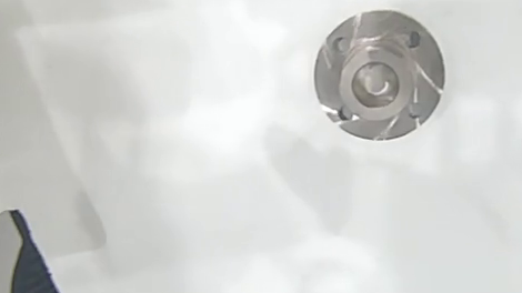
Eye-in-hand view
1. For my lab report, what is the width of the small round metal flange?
5.8 centimetres
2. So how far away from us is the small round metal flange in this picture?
23.4 centimetres
